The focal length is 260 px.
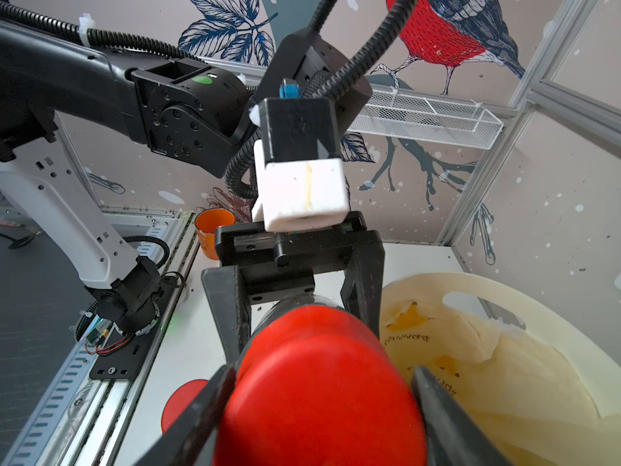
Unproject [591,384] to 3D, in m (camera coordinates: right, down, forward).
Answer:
(0.271, 0.136, 0.241)

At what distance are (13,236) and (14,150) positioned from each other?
1.688ft

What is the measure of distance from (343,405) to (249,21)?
1.944ft

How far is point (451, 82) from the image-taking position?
550 millimetres

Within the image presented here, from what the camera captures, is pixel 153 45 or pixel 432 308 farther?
pixel 432 308

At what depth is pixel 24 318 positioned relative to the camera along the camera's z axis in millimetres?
507

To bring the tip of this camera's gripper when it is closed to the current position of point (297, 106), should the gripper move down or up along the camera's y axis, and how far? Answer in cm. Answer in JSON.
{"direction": "up", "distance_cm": 9.6}

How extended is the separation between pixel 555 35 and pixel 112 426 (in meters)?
0.998

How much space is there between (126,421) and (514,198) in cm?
86.0

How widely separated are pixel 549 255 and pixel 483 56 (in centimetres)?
40.3

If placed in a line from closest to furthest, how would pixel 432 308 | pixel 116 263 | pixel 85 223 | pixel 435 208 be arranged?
1. pixel 432 308
2. pixel 85 223
3. pixel 116 263
4. pixel 435 208

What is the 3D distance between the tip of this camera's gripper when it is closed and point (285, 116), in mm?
92

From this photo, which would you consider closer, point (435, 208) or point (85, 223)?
point (85, 223)

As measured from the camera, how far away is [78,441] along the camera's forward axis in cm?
39.5

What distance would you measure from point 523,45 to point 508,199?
0.992ft

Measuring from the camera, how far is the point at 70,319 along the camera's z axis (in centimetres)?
51.3

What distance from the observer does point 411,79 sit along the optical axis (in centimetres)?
54.7

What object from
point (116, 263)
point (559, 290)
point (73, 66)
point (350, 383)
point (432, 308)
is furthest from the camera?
point (559, 290)

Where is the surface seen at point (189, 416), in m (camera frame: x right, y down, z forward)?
(-0.033, 0.047, 0.074)

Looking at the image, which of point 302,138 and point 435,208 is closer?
point 302,138

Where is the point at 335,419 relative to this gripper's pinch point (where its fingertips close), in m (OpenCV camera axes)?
(0.002, -0.001, -0.022)

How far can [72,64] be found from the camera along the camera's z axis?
20.1cm

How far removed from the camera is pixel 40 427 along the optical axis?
0.401 m

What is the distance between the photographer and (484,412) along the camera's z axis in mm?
317

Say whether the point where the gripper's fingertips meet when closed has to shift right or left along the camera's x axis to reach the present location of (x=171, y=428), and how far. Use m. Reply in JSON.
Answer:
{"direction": "left", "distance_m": 0.041}

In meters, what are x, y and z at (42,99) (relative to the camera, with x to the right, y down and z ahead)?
(-0.224, -0.104, 0.228)

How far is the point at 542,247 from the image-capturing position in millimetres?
527
